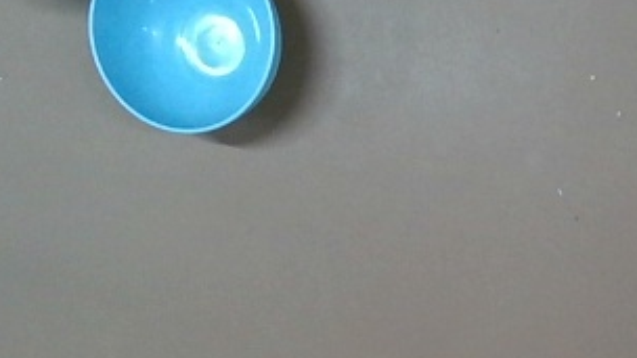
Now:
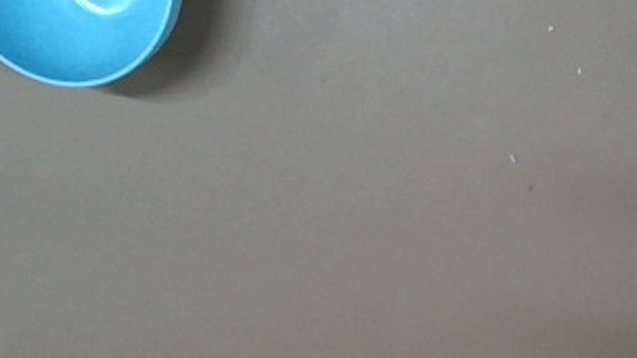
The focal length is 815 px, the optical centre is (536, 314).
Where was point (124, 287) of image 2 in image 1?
[219, 311]
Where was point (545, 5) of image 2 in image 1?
[588, 57]
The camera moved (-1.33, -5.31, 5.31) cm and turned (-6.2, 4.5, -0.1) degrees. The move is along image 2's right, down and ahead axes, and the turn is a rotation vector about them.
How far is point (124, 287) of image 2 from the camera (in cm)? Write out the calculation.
Same point in image 1: (219, 311)
Lens distortion: small
With the camera's turn undone = (219, 311) rotated by (6.2, -4.5, 0.1) degrees = (141, 220)
Parallax in y = 220 - 287 = -67 px
Pixels from centre = 220 - 314 = -94 px
Depth = (focal length * move down - pixels from centre * move ahead) / parallax = (815 * (-5.31) - (-94) * 5.31) / (-67) = (-4327.65 - (-499.14)) / (-67) = -3828.51 / (-67) = 57.1 cm
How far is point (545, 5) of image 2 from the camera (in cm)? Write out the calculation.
Same point in image 1: (588, 57)
Lens distortion: small
With the camera's turn undone = (588, 57) rotated by (6.2, -4.5, 0.1) degrees = (525, -43)
Parallax in y = -43 - 5 = -48 px
Pixels from centre = -43 - 314 = -357 px
Depth = (focal length * move down - pixels from centre * move ahead) / parallax = (815 * (-5.31) - (-357) * 5.31) / (-48) = (-4327.65 - (-1895.67)) / (-48) = -2431.98 / (-48) = 50.7 cm
